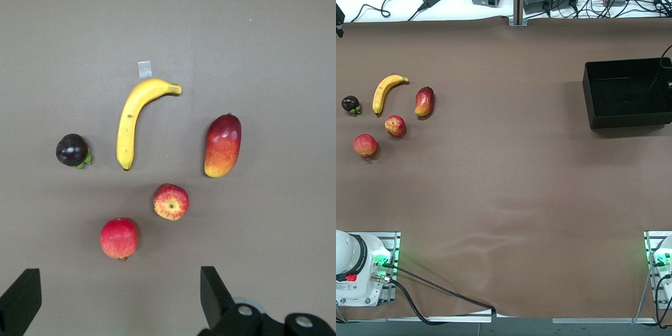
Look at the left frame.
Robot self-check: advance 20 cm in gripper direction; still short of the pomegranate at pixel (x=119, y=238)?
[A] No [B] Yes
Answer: B
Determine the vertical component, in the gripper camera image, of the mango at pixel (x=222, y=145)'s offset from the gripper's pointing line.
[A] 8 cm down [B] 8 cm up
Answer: B
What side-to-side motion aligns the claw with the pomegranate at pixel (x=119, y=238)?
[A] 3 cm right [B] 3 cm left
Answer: B
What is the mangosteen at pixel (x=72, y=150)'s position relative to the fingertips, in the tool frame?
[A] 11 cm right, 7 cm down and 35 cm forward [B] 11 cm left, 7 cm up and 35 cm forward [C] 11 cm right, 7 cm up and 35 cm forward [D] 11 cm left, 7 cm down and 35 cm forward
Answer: B
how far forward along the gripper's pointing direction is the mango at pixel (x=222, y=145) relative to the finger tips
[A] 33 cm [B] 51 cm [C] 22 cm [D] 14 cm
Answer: A
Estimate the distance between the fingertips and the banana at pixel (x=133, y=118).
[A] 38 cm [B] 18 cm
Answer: A
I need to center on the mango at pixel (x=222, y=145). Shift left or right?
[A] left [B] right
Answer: B
